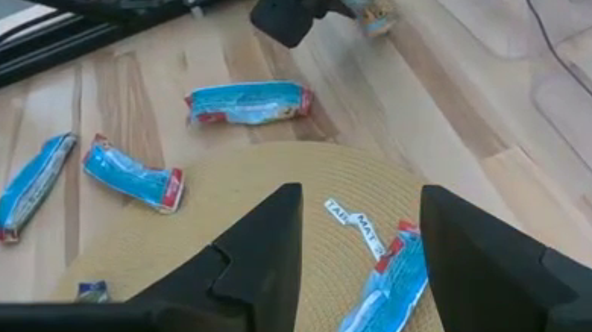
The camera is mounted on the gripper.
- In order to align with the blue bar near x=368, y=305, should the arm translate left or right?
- Right.
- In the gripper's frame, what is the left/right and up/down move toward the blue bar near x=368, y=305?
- Right 24 mm; down 180 mm.
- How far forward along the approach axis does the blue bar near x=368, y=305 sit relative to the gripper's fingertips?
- 171 mm.
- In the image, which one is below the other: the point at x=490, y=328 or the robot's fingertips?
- The point at x=490, y=328.
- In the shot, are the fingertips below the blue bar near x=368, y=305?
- No.
